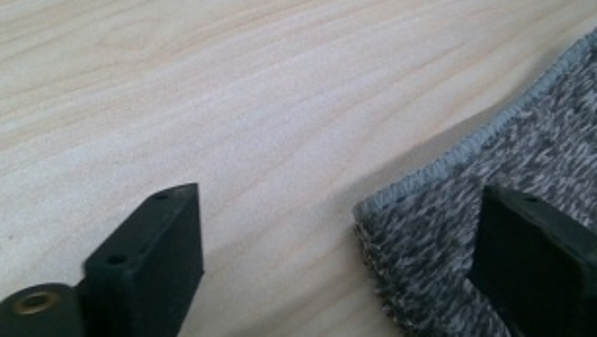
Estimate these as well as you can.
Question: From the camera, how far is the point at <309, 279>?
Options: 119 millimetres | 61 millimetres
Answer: 119 millimetres

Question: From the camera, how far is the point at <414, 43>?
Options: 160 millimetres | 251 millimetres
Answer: 160 millimetres

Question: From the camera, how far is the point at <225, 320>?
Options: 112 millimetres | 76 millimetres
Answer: 112 millimetres

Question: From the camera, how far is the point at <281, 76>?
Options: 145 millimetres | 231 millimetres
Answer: 145 millimetres

